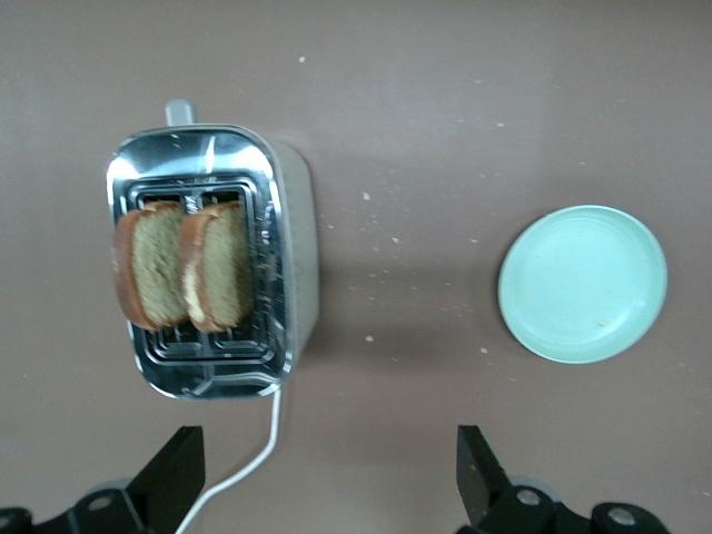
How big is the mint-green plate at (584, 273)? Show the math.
Real span ≈ 20.2 cm
Edge pixels: (498, 284), (665, 284)
Apparent span = 665 - 498 = 167 px
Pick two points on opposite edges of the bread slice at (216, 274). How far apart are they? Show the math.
Real span ≈ 10.2 cm
Edge pixels: (209, 207), (222, 330)
Apparent span = sqrt((222 - 209)^2 + (330 - 207)^2) = 124 px
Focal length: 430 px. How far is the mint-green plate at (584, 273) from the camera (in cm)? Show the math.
Distance from the camera = focal length * real span / apparent span = 430 * 20.2 / 167 = 52.0 cm
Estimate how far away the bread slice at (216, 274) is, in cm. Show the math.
Distance from the camera = focal length * real span / apparent span = 430 * 10.2 / 124 = 35.4 cm
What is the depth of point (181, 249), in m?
0.326
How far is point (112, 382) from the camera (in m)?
0.603
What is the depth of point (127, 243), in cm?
32.9
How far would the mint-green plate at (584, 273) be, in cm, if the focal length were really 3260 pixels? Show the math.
Distance from the camera = focal length * real span / apparent span = 3260 * 20.2 / 167 = 394.3 cm
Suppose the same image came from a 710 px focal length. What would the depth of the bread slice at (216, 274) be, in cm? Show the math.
Distance from the camera = focal length * real span / apparent span = 710 * 10.2 / 124 = 58.4 cm
